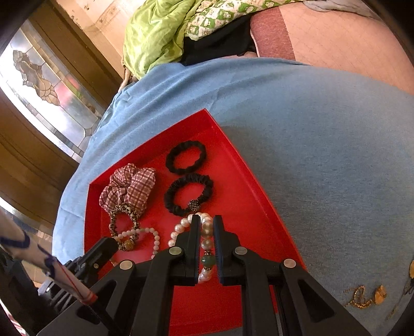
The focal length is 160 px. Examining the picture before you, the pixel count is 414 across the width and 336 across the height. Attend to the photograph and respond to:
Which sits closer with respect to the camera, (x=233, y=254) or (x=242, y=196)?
(x=233, y=254)

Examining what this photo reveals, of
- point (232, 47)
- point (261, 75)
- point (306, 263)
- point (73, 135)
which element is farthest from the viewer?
point (73, 135)

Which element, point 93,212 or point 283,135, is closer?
point 283,135

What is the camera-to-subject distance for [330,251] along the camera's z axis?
0.320ft

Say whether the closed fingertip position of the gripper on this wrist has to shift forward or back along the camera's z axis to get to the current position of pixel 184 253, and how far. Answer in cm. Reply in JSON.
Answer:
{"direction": "back", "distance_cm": 5.0}

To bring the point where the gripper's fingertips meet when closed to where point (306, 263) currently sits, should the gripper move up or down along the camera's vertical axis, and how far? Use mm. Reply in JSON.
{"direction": "down", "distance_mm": 39}

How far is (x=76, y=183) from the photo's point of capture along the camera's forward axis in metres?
0.328

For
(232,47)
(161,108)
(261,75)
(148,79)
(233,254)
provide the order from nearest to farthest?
(233,254) < (261,75) < (161,108) < (232,47) < (148,79)

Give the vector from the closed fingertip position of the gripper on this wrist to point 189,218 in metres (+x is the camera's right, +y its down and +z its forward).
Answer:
(-0.016, 0.004, 0.027)

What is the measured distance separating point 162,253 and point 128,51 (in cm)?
67.7

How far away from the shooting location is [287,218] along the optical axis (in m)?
0.132

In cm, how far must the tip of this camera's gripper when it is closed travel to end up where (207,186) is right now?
5.0

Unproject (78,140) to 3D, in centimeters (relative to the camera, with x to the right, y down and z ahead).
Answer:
(-71.6, -21.6, 66.9)

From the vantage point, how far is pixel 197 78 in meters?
0.319

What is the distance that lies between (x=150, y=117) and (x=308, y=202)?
32.1 cm

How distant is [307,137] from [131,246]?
25.7 centimetres

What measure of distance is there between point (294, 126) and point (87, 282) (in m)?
0.284

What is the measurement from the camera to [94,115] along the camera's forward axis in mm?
734

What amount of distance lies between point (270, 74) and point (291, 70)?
0.064 metres

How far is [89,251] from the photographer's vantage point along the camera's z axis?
12.0 centimetres

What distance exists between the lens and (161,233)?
0.559 feet

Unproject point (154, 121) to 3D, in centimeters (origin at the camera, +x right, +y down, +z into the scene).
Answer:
(-9.7, -11.0, 28.7)

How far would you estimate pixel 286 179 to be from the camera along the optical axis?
152 millimetres

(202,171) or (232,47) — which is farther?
(232,47)

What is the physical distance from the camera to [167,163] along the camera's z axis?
21.2 cm

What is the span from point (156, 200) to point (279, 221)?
147mm

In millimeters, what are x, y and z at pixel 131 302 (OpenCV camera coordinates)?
(-33, 57, 50)
